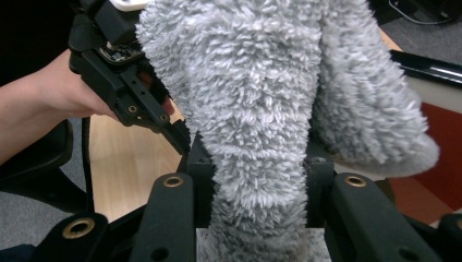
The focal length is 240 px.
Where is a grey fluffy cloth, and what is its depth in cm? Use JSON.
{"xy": [267, 64], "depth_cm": 6.6}
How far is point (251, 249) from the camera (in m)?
0.08
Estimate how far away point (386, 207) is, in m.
0.06
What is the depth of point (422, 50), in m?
1.17
